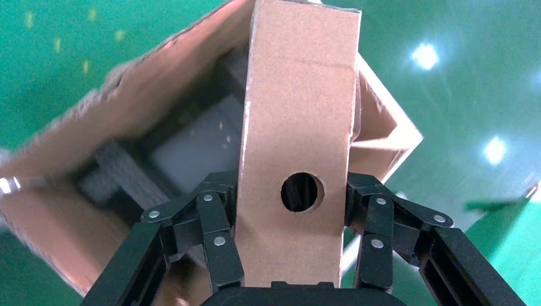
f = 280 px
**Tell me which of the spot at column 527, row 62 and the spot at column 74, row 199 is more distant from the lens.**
That would be the spot at column 527, row 62.

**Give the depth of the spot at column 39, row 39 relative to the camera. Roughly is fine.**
451 millimeters from the camera.

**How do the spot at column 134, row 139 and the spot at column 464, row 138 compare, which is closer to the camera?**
The spot at column 134, row 139, it seems.

